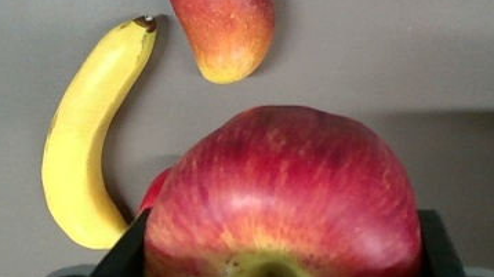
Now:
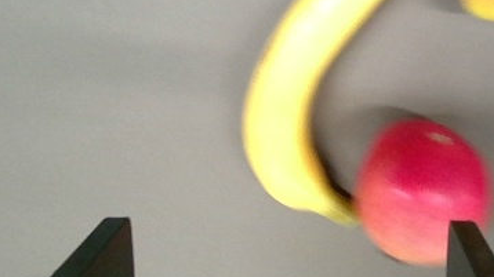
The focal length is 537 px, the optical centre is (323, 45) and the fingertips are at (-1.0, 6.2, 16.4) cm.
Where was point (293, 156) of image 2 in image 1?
[85, 206]
